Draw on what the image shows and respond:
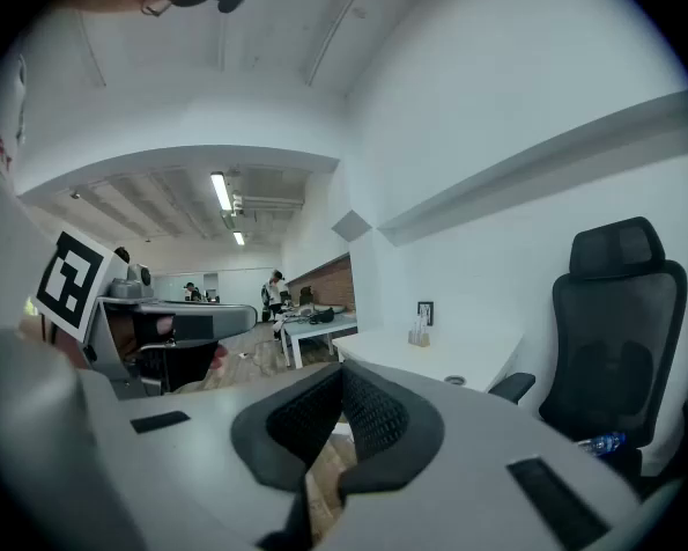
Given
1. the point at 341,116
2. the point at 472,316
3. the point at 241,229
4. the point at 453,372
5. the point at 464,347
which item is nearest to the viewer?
the point at 453,372

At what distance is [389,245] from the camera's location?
129.6 centimetres

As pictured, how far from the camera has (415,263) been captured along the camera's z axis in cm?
116.0

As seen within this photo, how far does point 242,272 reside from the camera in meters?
4.801

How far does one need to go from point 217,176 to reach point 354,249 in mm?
2344

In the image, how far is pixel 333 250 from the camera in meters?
2.089

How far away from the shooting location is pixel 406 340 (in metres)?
0.851

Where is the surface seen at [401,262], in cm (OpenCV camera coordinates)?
(43.4, -10.0, 127.5)

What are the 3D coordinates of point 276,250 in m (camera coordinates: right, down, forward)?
(-2.121, -0.787, 5.312)

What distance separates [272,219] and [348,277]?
3.072 meters

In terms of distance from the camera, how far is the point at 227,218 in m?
3.182

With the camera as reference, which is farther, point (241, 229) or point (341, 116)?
point (241, 229)

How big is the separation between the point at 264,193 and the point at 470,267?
361.9cm

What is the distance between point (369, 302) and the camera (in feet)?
4.474

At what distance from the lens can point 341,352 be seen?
0.925 metres

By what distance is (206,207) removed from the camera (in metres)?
3.298

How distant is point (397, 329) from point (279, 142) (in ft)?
5.289

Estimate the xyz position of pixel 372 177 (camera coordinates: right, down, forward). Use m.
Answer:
(0.222, -0.754, 1.239)

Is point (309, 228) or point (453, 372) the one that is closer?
point (453, 372)

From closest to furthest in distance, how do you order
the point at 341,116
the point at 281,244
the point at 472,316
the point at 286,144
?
1. the point at 472,316
2. the point at 286,144
3. the point at 341,116
4. the point at 281,244

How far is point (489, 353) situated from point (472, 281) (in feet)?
1.330

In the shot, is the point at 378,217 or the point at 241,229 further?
the point at 241,229

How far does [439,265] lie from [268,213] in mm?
3954
